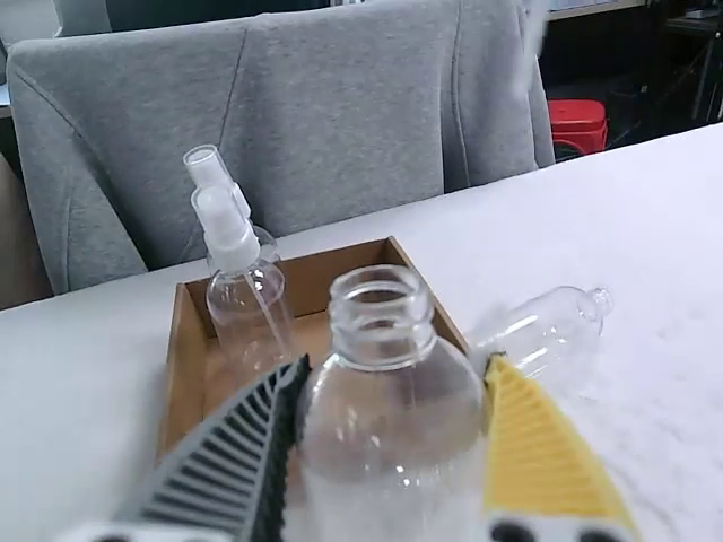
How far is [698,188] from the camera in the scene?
490 millimetres

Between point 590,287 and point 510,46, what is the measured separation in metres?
0.246

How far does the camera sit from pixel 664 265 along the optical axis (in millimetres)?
390

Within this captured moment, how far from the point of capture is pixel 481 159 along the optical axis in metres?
0.547

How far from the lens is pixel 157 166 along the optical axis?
457 millimetres

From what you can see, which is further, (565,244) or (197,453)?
(565,244)

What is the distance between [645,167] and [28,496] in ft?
1.994

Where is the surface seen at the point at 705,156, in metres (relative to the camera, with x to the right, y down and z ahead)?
(0.366, -0.125, 0.545)

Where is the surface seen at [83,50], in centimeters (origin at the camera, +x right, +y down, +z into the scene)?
(-21.8, -17.4, 39.8)

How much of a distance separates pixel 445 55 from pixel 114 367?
1.282ft

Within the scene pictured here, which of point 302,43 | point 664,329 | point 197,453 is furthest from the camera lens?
point 302,43

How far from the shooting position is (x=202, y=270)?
512mm

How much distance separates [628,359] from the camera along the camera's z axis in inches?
12.34

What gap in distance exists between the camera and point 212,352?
0.393 meters

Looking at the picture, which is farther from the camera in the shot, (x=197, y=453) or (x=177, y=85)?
(x=177, y=85)

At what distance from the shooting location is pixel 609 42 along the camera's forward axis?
1736 millimetres

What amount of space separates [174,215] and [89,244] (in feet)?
0.261

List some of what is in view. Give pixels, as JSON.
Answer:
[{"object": "open bottle", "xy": [382, 316]}]
